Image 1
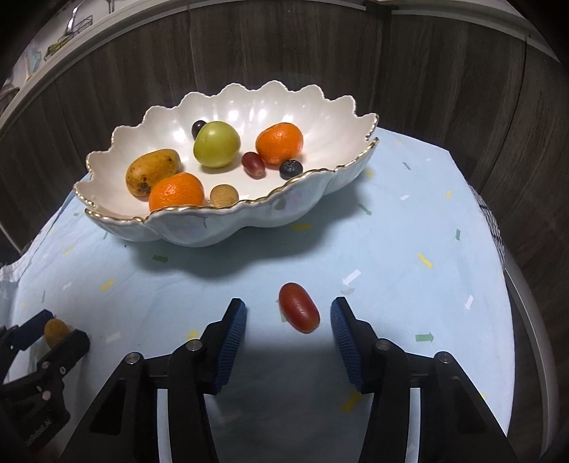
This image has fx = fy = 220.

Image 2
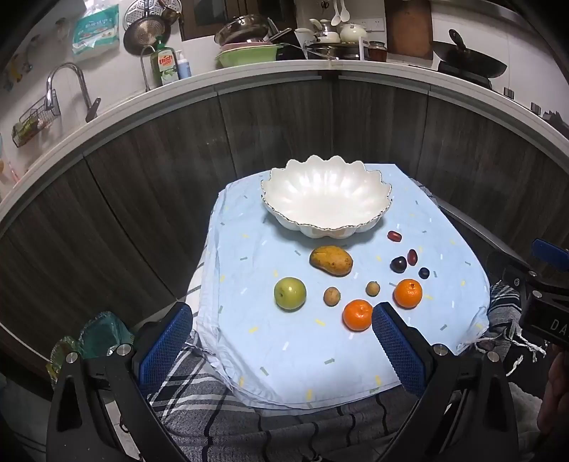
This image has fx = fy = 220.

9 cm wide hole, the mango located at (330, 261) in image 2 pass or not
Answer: Yep
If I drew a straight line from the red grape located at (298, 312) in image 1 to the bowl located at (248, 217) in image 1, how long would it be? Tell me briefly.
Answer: Estimated: 6 cm.
